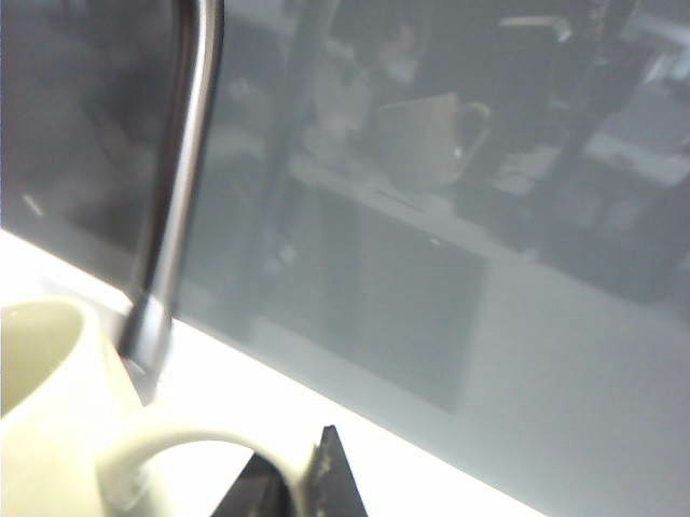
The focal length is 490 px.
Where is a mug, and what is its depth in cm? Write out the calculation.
Position in the image: (427, 145)
Opposite edges: (382, 151), (486, 134)
Size in the image = √((486 - 382)² + (151 - 134)²) = 105 px
Actual size ≈ 6.3 cm
Depth = focal length · actual size / size in the image = 490 · 6.3 / 105 = 29.4 cm
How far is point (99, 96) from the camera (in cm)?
35.6
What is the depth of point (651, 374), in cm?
31.8
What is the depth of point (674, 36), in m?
0.25
